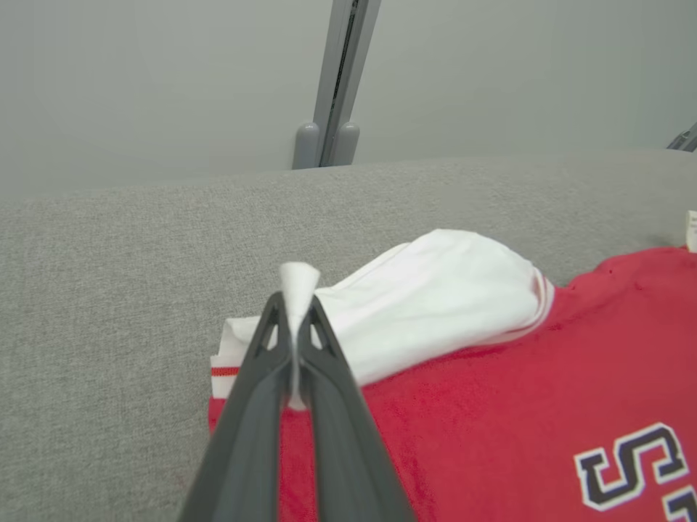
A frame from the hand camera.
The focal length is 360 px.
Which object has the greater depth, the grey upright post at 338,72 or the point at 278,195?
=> the grey upright post at 338,72
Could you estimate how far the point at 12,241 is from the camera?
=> 18.0 centimetres
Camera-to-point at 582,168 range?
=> 40.1 centimetres
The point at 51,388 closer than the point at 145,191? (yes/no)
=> yes
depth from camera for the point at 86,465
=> 11.5 centimetres
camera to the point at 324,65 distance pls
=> 52.2 centimetres
